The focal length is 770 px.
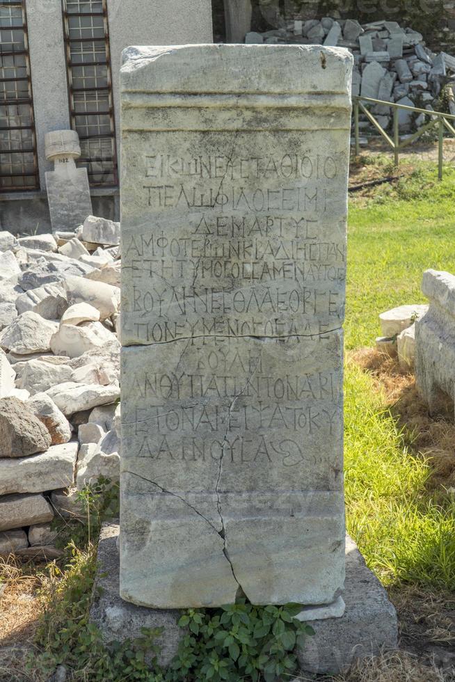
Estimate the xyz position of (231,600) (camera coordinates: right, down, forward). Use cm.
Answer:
(1, 91, 269)

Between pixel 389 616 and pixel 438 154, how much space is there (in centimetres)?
987

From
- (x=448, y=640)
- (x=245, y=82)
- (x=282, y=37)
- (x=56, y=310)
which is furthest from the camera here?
(x=282, y=37)

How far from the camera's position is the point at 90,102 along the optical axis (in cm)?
1089

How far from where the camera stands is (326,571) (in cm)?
270

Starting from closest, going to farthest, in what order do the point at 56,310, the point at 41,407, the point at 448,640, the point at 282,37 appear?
1. the point at 448,640
2. the point at 41,407
3. the point at 56,310
4. the point at 282,37

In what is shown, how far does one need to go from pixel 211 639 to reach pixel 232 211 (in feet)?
4.73

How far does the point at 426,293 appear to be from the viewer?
16.1 feet

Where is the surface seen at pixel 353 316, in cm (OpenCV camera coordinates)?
(111, -21, 678)

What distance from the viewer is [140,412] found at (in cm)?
261

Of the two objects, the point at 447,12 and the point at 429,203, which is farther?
the point at 447,12

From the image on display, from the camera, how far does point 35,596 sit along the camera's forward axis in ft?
10.8

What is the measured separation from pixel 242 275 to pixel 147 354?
0.41 m

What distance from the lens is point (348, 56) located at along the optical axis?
2402 millimetres

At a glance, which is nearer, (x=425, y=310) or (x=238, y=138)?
(x=238, y=138)

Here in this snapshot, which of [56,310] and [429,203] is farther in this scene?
[429,203]

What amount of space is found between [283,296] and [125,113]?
2.52 ft

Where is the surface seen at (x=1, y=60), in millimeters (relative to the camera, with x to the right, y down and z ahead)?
(-3140, -3883, 10680)

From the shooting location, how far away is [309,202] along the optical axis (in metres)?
2.49

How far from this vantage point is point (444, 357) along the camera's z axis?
4.46 meters

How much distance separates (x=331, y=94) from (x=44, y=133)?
9.14 m

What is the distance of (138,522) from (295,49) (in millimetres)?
1623

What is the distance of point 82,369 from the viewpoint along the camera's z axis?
15.1 feet
